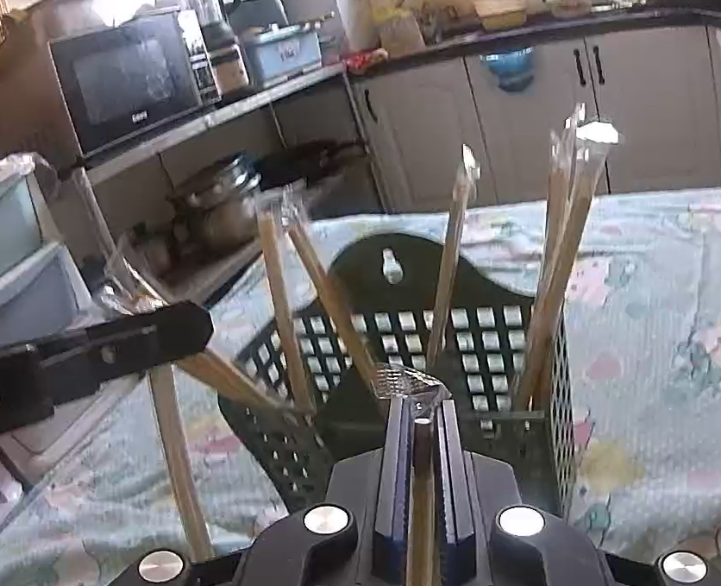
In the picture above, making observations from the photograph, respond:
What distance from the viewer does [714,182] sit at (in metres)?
1.476

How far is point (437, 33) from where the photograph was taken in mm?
2002

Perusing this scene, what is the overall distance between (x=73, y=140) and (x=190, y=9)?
60.4cm

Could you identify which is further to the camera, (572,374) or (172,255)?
(172,255)

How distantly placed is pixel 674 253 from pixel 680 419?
229 mm

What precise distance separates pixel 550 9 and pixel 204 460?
6.518 ft

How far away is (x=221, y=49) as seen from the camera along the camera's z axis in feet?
4.293

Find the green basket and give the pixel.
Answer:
(511, 349)

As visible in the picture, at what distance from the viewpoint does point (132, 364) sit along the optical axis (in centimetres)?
15.3

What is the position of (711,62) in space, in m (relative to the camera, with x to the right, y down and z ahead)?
(1.081, -0.732, 1.278)

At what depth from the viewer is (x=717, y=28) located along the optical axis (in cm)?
113.8

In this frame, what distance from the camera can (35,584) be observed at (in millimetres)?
322

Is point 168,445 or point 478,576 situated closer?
point 478,576

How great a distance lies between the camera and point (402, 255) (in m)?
0.274

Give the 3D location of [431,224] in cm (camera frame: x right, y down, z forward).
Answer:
(9.5, -9.1, 70.2)

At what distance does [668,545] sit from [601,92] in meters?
1.615

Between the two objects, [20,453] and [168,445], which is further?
[20,453]

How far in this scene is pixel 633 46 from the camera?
1.370 metres
